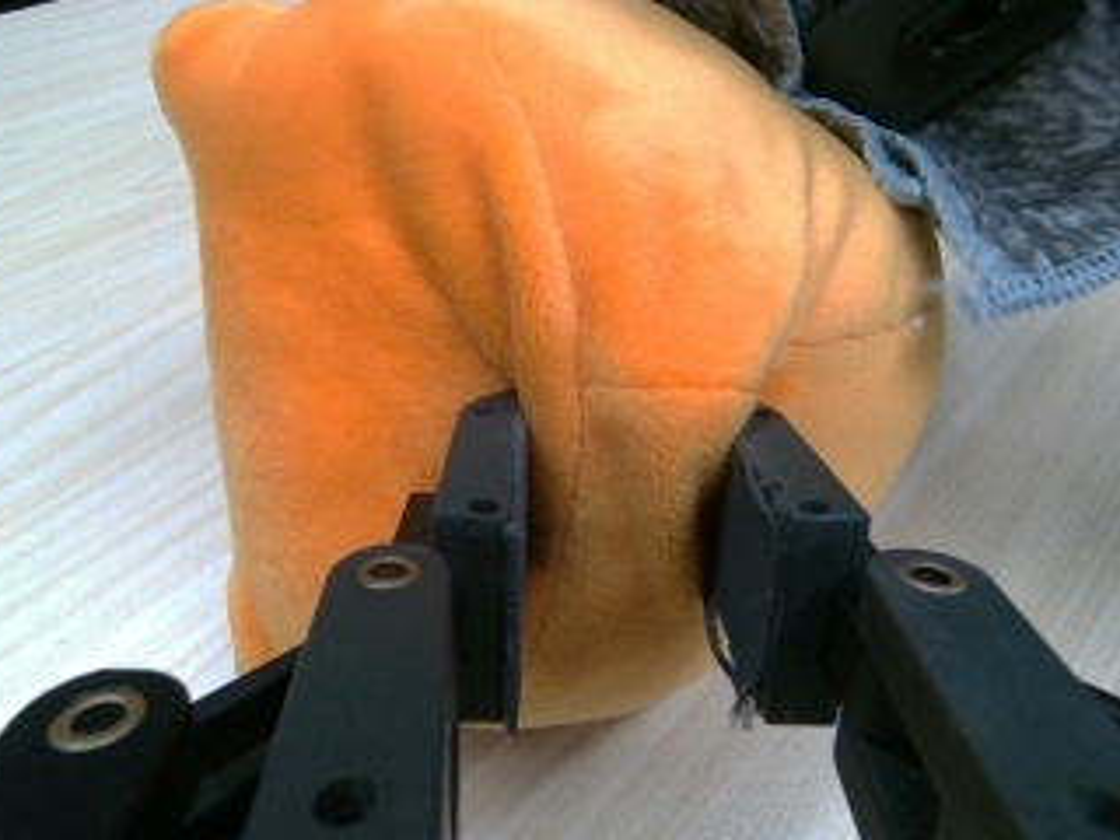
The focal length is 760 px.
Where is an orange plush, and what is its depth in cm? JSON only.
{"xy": [526, 201], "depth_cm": 10.0}
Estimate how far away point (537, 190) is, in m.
0.10
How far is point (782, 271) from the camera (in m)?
0.11
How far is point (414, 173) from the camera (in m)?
0.10
